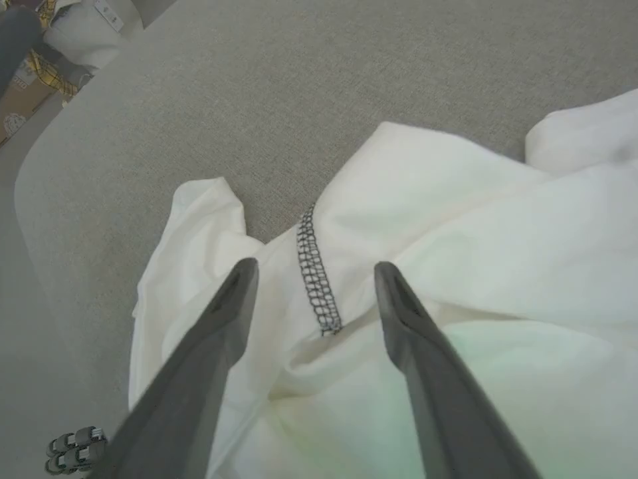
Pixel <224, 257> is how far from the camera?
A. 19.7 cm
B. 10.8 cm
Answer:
A
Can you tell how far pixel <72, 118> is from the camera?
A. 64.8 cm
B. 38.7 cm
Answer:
B
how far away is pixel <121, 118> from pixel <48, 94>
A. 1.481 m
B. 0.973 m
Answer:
A
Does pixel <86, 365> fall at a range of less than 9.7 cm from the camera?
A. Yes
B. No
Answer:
B
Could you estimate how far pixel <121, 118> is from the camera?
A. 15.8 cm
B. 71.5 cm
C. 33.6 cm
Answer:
C
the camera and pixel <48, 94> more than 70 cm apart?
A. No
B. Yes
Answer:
B
